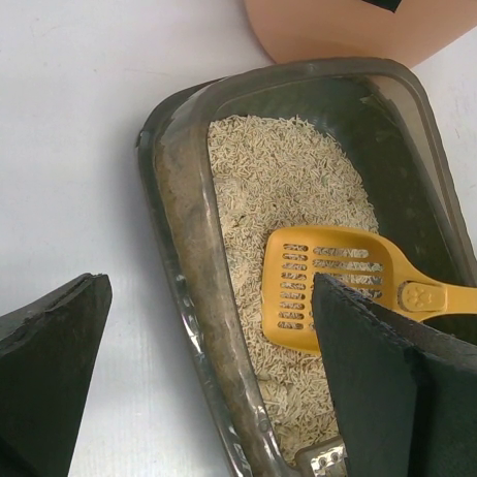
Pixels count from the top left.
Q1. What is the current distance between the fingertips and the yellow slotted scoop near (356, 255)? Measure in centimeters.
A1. Approximately 22.9 centimeters

